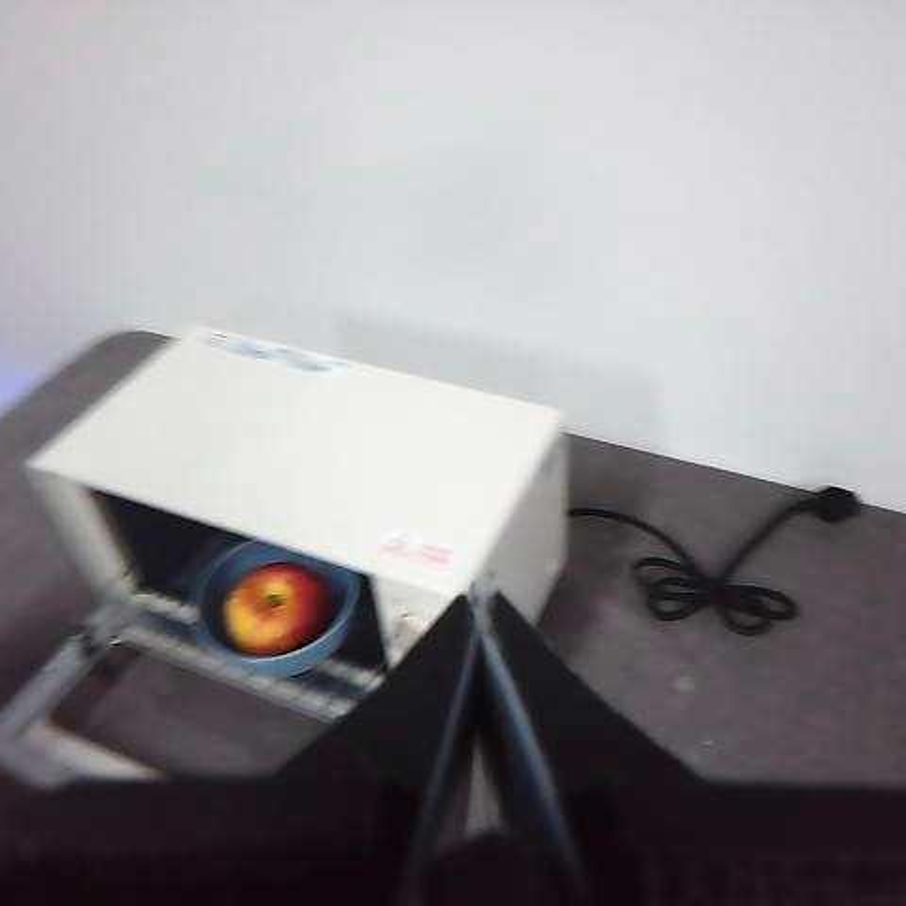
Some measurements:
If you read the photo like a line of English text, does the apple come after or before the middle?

before

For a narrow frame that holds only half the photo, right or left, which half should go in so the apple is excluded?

right

